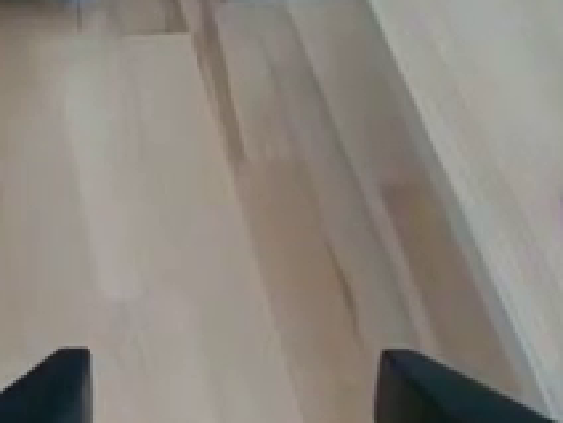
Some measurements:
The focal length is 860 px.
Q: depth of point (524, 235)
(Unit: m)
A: 0.385
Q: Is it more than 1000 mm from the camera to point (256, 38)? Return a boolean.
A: false
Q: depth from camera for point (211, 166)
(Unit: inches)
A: 21.2
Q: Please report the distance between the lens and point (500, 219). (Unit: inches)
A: 15.2
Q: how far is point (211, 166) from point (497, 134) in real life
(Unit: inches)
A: 7.5
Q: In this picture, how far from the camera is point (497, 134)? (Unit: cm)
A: 41.2
